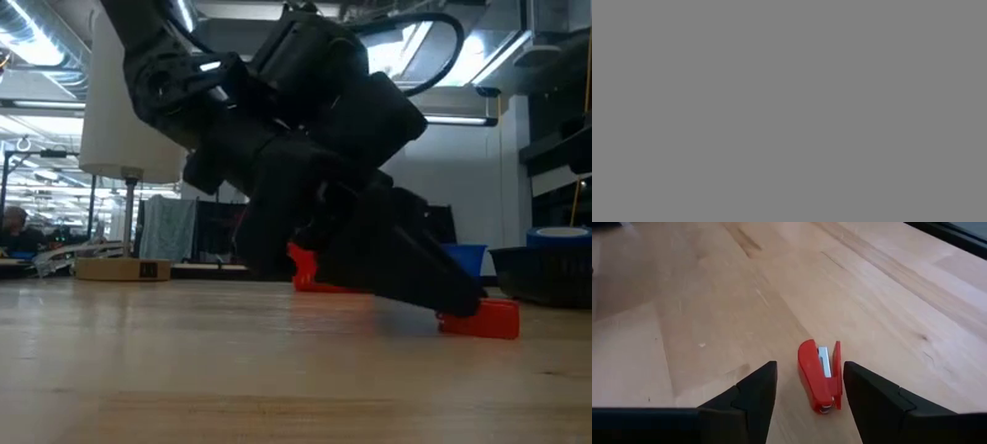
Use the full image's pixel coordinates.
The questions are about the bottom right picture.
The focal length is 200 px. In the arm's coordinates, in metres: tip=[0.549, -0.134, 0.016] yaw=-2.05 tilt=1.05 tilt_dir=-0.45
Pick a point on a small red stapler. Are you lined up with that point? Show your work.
Small red stapler: at (820, 377)
Where the gripper would land if it went straight down: (810, 371)
Error right in the image ≈ 0.005 m
Error up in the image ≈ -0.004 m
Image right, in the arm's axes = (cos(yaw), sin(yaw)) = (cos(-2.05), sin(-2.05)) = (-0.461, -0.887)
Image up, in the arm's axes = (-sin(yaw), cos(yaw)) = (0.887, -0.461)
Move = error right × image right + error up × image up = 0.005 × (-0.461, -0.887) + (-0.004) × (0.887, -0.461) = (-0.006, -0.003) m
New position = tip + move = (0.549, -0.134) + (-0.006, -0.003) = (0.543, -0.137) m
Length of the move = √((-0.006)² + (-0.003)²) = 0.007 m
Lined up (within 0.02 m)? 0.007 < 0.02, so yes
